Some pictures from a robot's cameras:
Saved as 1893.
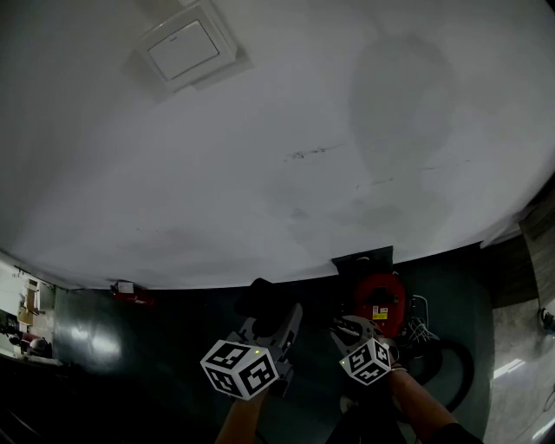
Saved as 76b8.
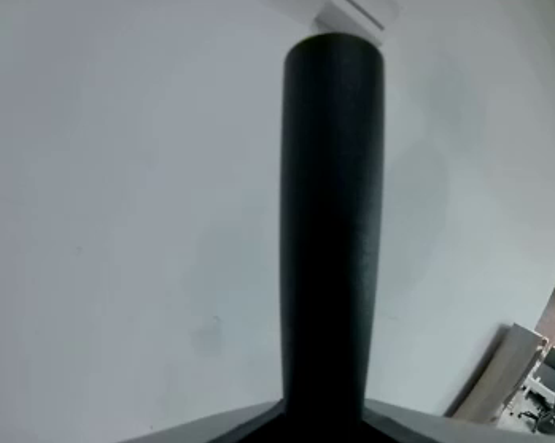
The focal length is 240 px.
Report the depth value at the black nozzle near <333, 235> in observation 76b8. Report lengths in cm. ~6.1 cm
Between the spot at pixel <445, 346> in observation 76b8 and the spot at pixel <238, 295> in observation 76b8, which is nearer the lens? the spot at pixel <238, 295> in observation 76b8
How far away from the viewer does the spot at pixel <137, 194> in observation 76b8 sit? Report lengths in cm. ~25.4 cm
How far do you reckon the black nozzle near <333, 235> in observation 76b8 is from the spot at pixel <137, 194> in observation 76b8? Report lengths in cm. ~25.6 cm
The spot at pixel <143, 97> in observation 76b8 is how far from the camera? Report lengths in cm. ~24.2 cm
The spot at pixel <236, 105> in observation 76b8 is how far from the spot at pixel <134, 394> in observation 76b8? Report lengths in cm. ~40.2 cm
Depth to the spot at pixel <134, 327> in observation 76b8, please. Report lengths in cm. ~26.5 cm
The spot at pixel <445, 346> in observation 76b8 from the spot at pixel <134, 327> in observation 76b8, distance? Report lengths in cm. ~74.7 cm
